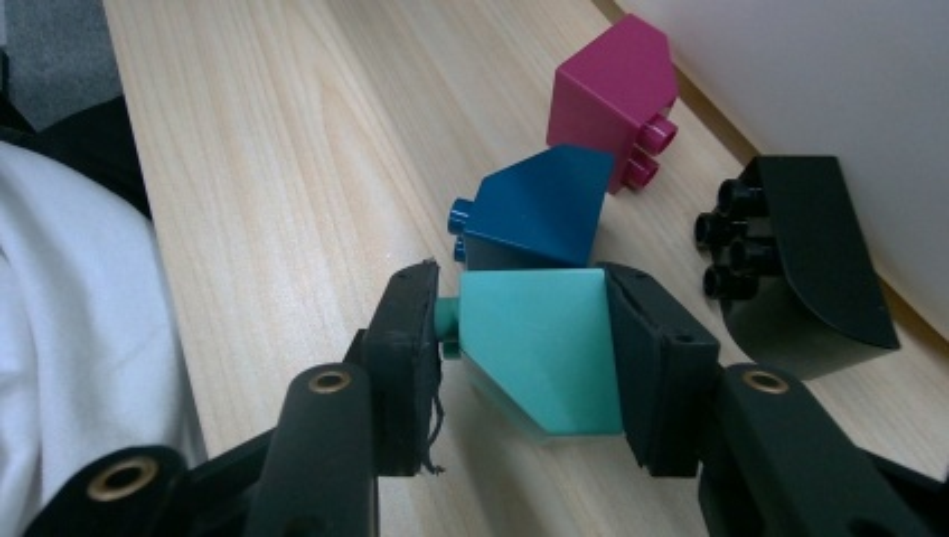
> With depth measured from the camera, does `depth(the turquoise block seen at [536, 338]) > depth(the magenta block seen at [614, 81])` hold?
no
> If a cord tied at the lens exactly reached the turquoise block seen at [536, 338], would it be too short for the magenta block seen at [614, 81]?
yes
